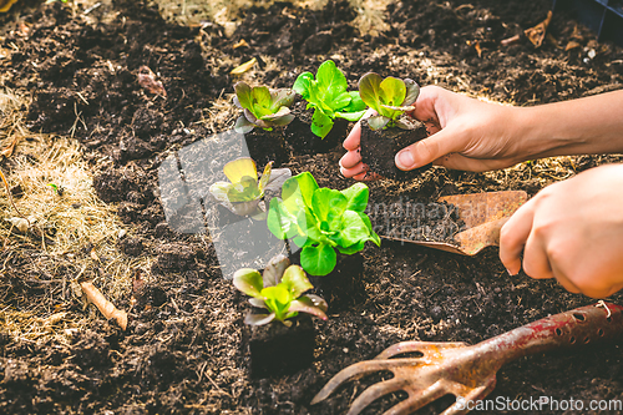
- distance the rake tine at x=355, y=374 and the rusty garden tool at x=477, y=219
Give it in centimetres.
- It comes to 18.9 cm.
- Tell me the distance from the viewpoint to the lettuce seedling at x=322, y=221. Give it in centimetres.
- Roughly 39.9 cm from the viewpoint.
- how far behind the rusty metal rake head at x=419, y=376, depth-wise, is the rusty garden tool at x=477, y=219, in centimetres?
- Close to 8.2 cm.
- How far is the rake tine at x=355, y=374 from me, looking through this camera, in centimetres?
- 37.9 cm.
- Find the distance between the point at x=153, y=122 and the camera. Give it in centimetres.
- Approximately 55.6 cm.
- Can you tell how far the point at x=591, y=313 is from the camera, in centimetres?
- Roughly 39.3 cm.
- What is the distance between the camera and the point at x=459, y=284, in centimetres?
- Somewhere near 44.5 cm.
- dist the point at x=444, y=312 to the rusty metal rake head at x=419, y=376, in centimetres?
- I get 7.5 cm.
